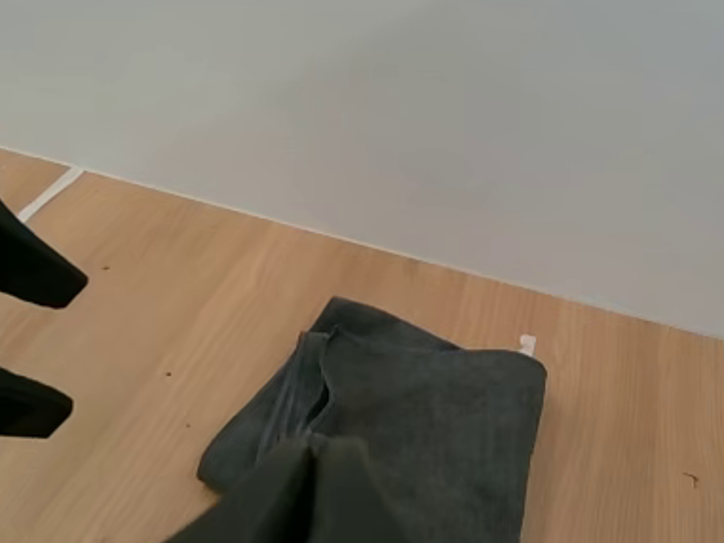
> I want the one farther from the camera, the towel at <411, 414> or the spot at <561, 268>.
I'd go with the spot at <561, 268>.
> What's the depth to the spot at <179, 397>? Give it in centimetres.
51.1 cm, roughly.
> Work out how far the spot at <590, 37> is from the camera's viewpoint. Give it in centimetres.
Estimated at 48.3 cm.
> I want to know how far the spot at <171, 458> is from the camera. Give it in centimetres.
The depth is 47.4 cm.
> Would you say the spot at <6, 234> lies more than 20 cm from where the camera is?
Yep
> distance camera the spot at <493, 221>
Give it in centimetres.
It's roughly 59.7 cm from the lens.
